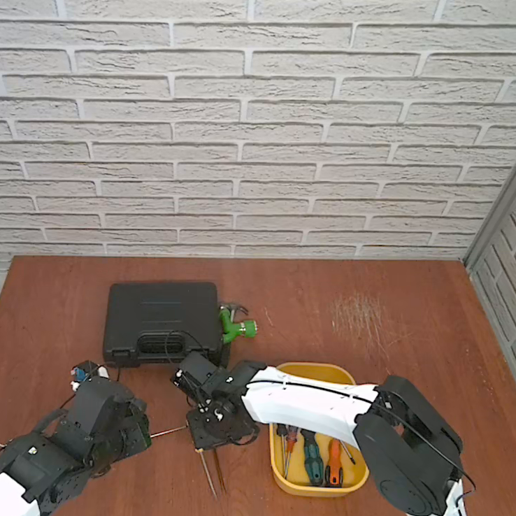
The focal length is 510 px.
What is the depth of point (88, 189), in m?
1.124
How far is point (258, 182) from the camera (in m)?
1.103
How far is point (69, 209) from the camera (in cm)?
116.6
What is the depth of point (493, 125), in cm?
99.9
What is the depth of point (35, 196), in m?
1.139
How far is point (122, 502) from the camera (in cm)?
86.2
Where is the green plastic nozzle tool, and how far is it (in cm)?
(247, 329), 106.3 cm
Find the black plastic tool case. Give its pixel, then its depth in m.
(149, 324), 1.023 m
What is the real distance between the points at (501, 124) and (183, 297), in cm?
72.1
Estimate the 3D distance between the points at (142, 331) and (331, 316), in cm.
41.9
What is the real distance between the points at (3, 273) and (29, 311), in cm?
15.9
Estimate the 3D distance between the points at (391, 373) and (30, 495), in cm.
76.3
